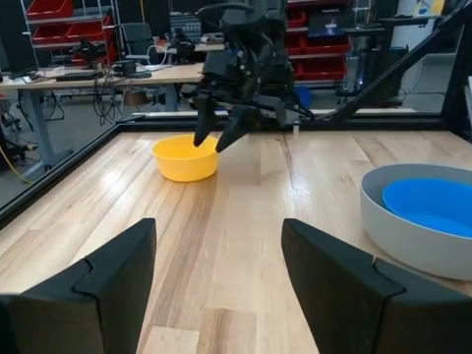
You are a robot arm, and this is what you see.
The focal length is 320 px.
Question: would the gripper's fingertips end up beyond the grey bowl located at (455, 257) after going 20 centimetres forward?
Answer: yes

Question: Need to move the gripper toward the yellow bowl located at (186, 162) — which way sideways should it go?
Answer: left

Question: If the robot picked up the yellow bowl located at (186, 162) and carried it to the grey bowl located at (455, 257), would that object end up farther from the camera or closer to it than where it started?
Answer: closer

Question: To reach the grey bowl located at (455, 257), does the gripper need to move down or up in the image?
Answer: down

